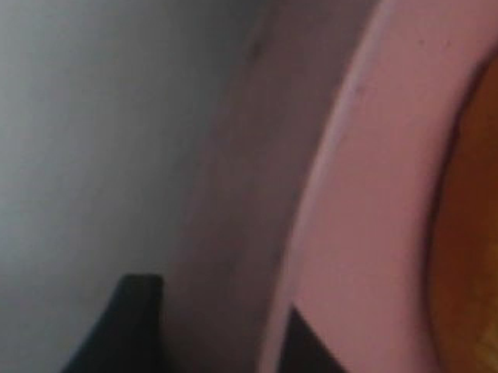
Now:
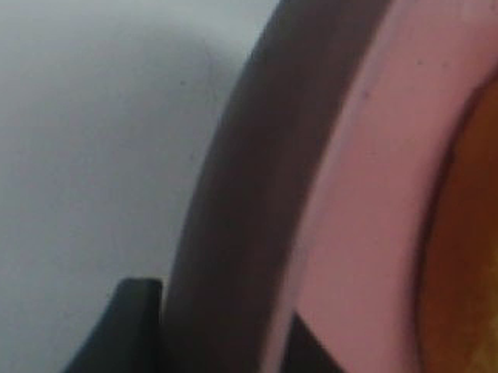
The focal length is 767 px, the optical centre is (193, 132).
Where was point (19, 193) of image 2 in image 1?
out of view
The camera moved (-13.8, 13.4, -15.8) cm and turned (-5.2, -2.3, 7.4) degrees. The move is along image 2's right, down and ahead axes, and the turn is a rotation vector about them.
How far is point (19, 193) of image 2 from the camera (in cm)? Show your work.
In image 1: out of view, so can't triangulate
Depth ≈ 27.1 cm
